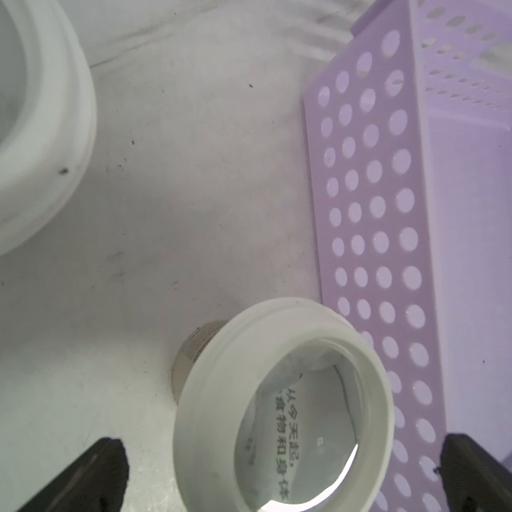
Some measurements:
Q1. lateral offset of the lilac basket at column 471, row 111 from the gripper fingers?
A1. Right by 156 mm.

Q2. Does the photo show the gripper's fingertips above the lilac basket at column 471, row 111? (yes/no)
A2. No.

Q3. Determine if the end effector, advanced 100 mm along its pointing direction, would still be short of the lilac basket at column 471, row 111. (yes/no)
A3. Yes.

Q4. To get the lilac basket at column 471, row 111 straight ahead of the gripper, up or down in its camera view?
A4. Up.

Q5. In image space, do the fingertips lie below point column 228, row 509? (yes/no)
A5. No.

